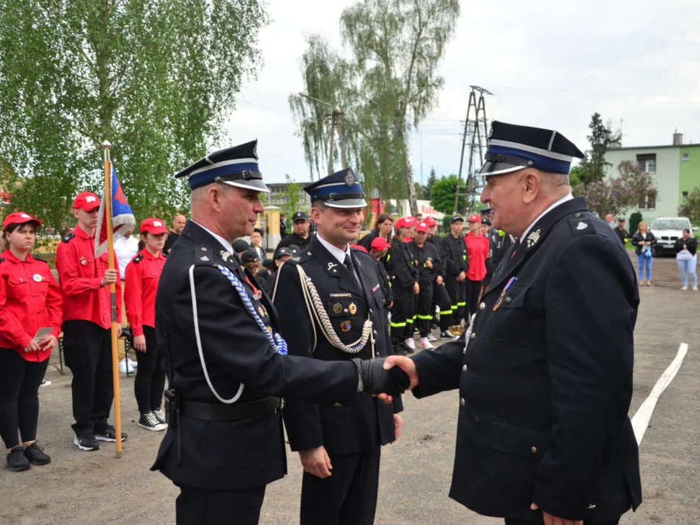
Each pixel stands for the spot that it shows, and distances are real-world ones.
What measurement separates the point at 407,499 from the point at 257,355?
262 cm

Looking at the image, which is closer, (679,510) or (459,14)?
(679,510)

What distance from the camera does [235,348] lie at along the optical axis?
2388 mm

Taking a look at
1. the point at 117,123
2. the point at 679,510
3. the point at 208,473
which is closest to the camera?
the point at 208,473

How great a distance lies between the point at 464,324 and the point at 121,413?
8117 mm

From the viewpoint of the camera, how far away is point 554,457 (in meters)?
2.00

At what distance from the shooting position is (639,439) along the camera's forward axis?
5.68m

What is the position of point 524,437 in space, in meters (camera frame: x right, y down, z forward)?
(0.59, 0.59, 2.14)

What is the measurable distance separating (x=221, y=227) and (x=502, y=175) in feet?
3.83

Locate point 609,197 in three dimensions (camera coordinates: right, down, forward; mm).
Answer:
(19161, -4768, 46985)

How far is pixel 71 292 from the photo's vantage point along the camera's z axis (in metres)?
5.69

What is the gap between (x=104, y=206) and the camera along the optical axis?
18.1 ft

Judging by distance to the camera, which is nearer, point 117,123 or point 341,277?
point 341,277

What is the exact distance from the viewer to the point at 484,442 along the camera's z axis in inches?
88.7

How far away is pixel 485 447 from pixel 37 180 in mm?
17796

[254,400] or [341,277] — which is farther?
[341,277]

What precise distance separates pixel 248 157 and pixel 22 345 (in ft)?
11.5

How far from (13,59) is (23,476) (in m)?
14.7

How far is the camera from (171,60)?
61.1 ft

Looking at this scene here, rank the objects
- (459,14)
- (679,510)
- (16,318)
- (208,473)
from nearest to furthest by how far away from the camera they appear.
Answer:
(208,473)
(679,510)
(16,318)
(459,14)

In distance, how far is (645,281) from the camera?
1915cm

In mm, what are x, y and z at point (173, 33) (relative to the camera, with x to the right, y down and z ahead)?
(-5054, -6583, 18302)

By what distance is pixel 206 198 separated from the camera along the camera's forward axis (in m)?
2.67
